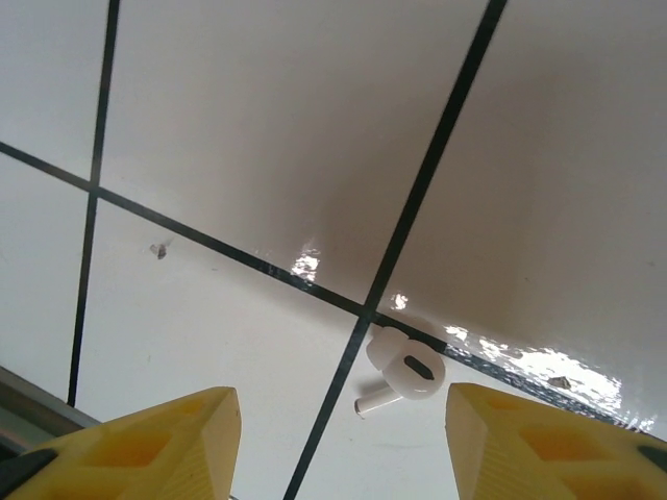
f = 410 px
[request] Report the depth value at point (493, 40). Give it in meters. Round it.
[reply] Approximately 0.09 meters.
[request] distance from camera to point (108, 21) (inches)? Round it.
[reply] Depth: 5 inches.
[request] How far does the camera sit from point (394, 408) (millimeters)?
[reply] 128 millimeters, roughly.
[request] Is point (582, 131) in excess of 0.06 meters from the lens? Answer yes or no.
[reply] yes
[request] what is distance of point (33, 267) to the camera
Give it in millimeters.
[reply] Estimated at 156 millimeters.
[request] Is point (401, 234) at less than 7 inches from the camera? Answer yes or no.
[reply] yes
